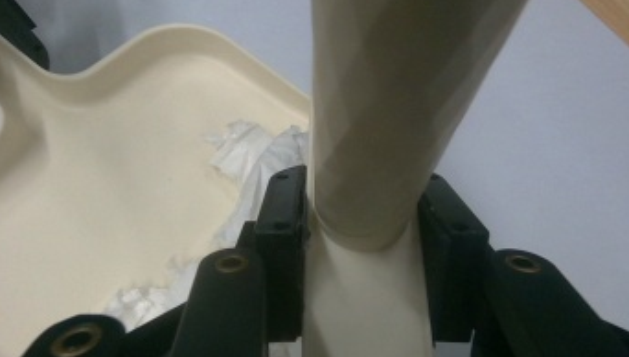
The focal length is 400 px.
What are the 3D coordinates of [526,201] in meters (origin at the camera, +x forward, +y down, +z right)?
(0.202, 0.012, 0.108)

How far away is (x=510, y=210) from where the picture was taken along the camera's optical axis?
0.199 meters

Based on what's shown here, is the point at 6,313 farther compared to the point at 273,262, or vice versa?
the point at 6,313

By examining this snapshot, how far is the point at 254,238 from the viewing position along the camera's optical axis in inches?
3.09

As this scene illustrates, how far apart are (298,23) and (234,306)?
221 mm

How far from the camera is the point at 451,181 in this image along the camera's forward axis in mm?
205

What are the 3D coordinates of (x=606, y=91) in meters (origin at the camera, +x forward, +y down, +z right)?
(0.246, -0.054, 0.180)

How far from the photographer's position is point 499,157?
0.215m

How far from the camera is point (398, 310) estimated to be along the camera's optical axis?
7.8cm

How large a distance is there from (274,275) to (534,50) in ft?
0.840

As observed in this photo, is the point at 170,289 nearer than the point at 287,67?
Yes

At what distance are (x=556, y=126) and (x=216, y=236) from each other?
0.198m

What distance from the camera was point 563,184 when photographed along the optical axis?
0.209 metres

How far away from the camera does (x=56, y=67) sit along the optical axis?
22.0cm

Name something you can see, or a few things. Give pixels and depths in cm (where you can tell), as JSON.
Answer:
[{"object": "brush handle", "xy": [401, 78]}, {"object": "dustpan", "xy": [91, 227], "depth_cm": 17.3}]

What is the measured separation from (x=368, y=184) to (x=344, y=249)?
0.079 ft

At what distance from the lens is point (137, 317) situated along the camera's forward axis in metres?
0.158

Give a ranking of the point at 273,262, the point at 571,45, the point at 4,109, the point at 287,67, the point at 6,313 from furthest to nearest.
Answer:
the point at 571,45 > the point at 287,67 > the point at 4,109 > the point at 6,313 > the point at 273,262
